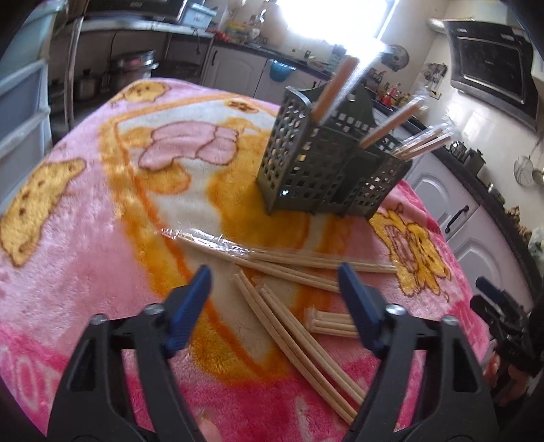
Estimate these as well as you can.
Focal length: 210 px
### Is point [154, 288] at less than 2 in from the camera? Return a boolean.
False

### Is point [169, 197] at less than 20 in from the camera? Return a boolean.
True

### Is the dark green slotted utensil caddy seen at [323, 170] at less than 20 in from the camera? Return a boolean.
True

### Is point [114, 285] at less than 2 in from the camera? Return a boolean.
False

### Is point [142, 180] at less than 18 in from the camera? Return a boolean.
True

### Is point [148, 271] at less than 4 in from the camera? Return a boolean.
False

